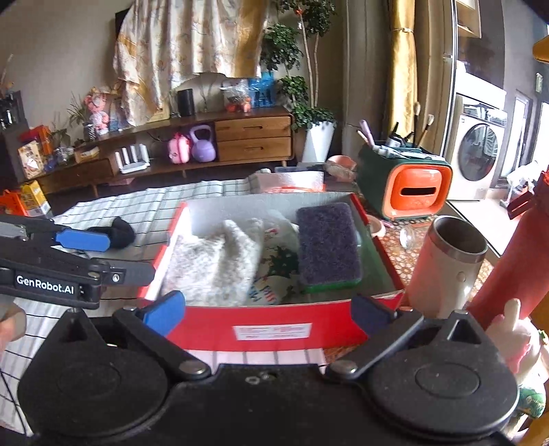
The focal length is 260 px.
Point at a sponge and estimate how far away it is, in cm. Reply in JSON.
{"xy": [328, 249], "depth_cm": 28.3}
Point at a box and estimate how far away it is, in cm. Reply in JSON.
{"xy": [325, 324], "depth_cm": 24.8}
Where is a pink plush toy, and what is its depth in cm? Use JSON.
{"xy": [96, 101], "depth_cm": 148.9}
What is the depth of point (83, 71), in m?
1.366
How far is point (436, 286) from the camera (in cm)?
25.2
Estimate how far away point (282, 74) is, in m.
1.604
